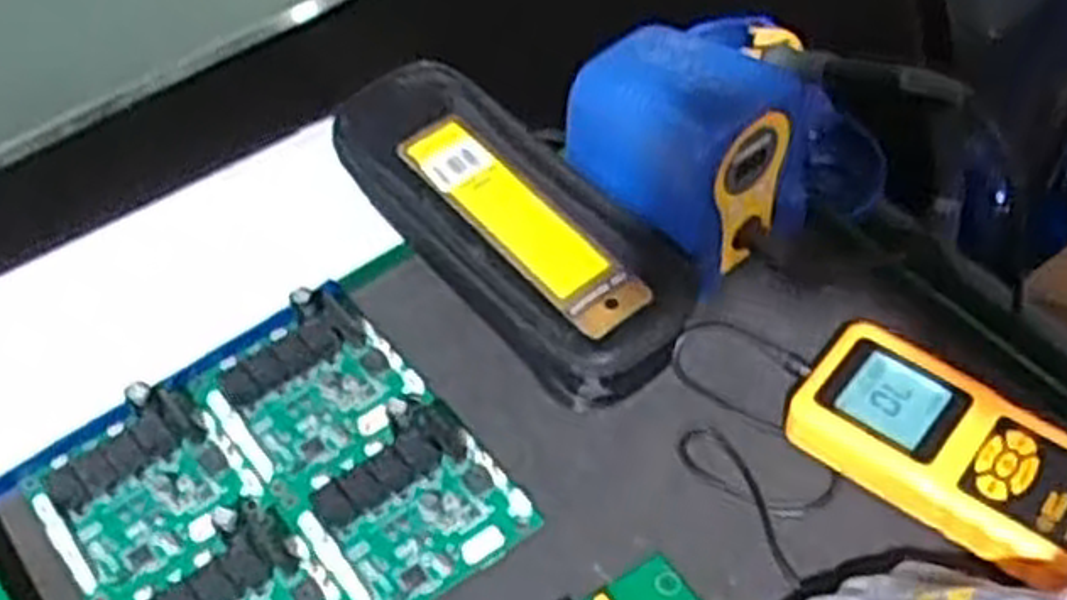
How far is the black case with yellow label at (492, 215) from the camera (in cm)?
62.6
